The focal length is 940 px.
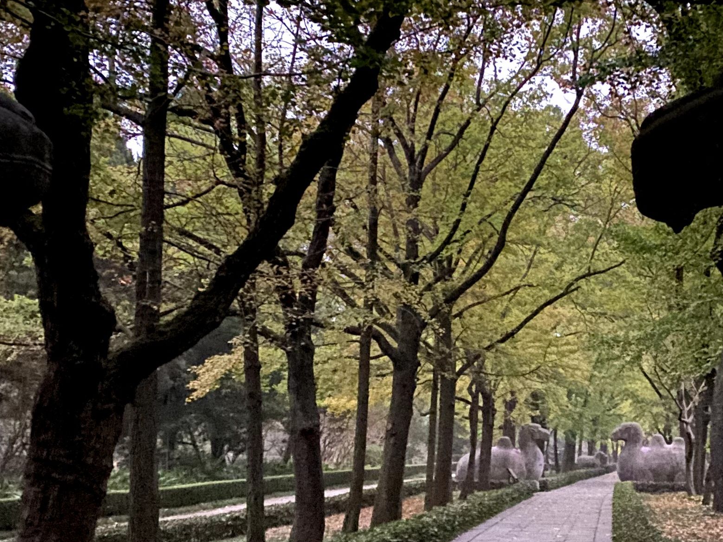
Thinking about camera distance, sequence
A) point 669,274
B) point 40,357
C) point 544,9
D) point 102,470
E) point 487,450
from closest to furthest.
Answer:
point 544,9 → point 102,470 → point 669,274 → point 40,357 → point 487,450

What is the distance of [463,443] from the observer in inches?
2313

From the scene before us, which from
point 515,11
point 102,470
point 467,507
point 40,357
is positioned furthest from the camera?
point 40,357

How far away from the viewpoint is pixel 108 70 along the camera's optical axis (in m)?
9.07

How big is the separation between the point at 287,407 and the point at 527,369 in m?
14.5

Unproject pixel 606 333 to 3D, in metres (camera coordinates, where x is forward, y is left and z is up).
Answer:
(21.43, -5.71, -1.44)

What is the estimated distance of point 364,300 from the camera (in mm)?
15329

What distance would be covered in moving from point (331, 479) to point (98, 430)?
117 feet

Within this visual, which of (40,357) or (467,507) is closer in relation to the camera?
(467,507)

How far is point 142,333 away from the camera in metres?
9.41

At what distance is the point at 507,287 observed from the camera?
66.1 feet

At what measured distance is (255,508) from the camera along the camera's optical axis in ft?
46.0

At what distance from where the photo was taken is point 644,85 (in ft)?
33.0

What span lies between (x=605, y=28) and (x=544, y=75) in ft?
6.28

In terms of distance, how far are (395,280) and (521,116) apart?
4848mm

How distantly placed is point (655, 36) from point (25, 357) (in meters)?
20.3

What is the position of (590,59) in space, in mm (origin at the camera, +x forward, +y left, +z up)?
(13343, -3251, 2990)

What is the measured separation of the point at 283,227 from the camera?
8.40 meters

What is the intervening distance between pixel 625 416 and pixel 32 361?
35356mm

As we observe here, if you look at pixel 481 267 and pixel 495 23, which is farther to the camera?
pixel 481 267

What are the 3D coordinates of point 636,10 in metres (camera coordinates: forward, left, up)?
(7.96, -2.34, 2.21)

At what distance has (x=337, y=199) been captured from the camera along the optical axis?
14735mm
